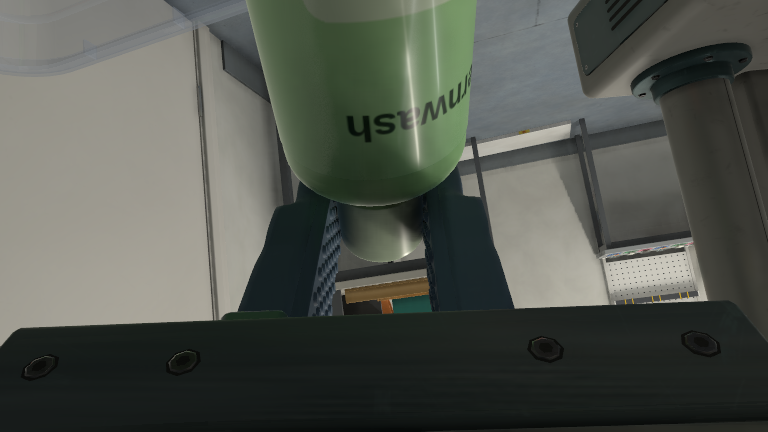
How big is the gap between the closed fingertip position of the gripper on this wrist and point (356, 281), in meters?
1.46

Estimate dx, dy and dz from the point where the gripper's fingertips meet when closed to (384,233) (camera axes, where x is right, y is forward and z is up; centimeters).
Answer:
(0.1, -2.5, -1.6)

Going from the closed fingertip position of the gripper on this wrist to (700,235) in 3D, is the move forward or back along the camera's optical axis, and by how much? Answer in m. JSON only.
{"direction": "forward", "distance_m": 0.243}

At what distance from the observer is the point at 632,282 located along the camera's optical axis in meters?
2.92

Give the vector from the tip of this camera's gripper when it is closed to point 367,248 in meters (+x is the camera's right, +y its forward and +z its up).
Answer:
(-0.004, -0.020, -0.020)

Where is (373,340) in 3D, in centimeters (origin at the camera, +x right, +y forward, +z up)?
(-0.2, 7.3, -1.8)

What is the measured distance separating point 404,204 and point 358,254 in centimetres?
2.4

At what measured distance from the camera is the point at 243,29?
1.55 meters

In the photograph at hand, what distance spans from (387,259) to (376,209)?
0.067ft

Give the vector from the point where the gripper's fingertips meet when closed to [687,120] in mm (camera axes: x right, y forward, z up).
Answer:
(244, 248, 66)

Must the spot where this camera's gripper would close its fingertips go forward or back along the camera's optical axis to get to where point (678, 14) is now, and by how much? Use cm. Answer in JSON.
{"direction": "forward", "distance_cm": 18.3}

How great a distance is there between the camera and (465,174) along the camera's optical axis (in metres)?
3.30

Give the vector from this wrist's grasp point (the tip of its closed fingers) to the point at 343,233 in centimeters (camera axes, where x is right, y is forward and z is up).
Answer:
(-1.1, -1.6, -1.6)

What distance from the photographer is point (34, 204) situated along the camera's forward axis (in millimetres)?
884

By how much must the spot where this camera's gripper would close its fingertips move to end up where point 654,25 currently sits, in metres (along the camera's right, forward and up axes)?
(0.195, 0.204, 0.126)

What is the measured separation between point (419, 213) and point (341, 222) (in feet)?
0.07

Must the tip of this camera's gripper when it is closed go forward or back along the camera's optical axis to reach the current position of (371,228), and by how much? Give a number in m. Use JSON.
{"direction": "back", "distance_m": 0.027}

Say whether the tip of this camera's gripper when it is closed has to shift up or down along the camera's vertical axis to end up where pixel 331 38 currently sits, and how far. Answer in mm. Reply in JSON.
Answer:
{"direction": "up", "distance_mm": 19}

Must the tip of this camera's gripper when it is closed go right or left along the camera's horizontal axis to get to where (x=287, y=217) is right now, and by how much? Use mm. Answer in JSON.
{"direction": "left", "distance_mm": 23}

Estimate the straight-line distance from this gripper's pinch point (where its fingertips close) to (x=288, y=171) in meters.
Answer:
1.63
